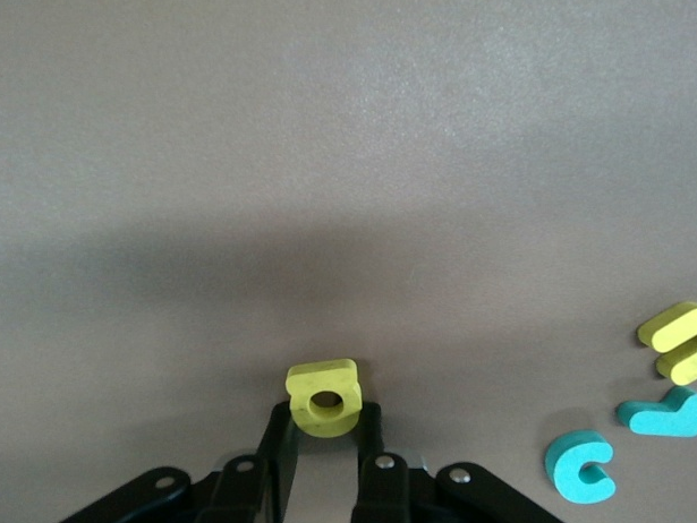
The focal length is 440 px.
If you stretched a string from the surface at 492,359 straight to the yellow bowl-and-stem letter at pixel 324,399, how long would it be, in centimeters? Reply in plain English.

Straight-line distance, the surface at 492,359 to the yellow bowl-and-stem letter at pixel 324,399: 6.0 cm.

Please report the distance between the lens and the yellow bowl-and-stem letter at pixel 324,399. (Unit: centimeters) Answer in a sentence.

From the lens, the yellow bowl-and-stem letter at pixel 324,399 is about 15.2 cm away.

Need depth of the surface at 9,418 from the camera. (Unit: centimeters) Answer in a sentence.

From the viewpoint of this photo, the surface at 9,418 is 15.7 cm away.

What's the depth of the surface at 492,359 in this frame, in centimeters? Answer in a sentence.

The surface at 492,359 has a depth from the camera of 15.1 cm.

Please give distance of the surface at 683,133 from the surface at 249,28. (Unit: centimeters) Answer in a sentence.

The direct distance between the surface at 683,133 and the surface at 249,28 works out to 13.9 cm.

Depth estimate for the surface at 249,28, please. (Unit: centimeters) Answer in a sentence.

Measured from the camera, the surface at 249,28 is 13.2 cm away.

